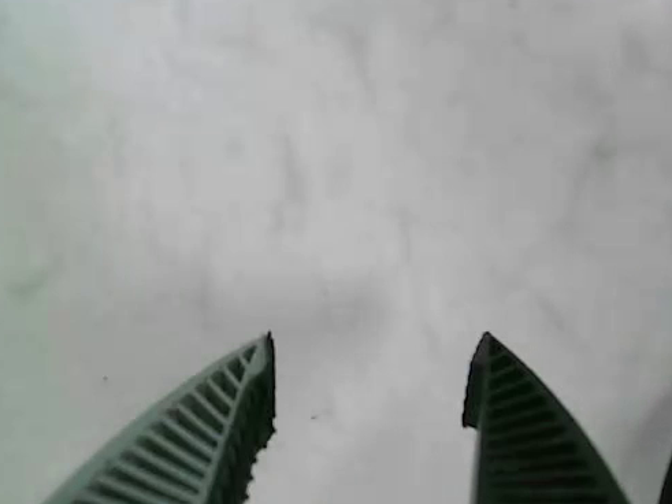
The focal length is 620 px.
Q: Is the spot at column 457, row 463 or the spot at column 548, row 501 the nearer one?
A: The spot at column 548, row 501.
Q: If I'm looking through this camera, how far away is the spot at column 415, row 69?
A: 15.3 cm.
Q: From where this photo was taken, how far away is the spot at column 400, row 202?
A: 15.3 cm.
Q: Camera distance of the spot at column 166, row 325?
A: 15.9 cm.
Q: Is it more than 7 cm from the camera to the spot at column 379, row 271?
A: Yes.
